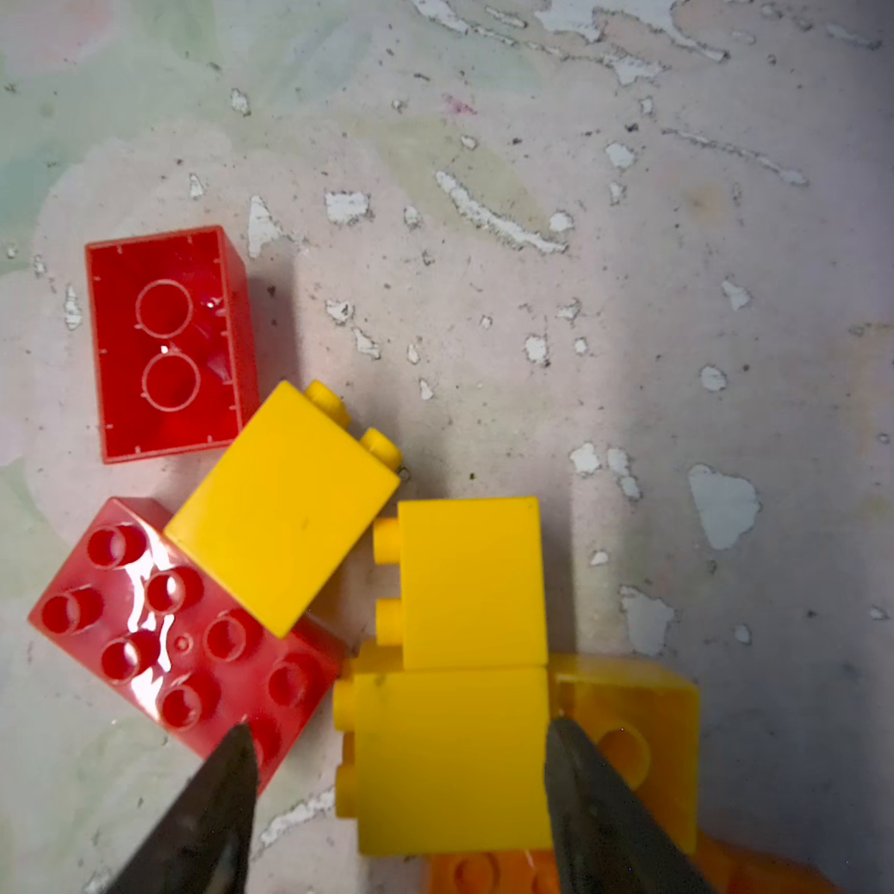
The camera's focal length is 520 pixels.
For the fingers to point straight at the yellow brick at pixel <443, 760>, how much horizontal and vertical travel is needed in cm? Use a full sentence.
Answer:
You point straight at the yellow brick at pixel <443, 760> after moving 1.1 cm to the right and 1.3 cm down.
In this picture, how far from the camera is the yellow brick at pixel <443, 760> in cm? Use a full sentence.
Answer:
The camera is separated from the yellow brick at pixel <443, 760> by 10.6 cm.
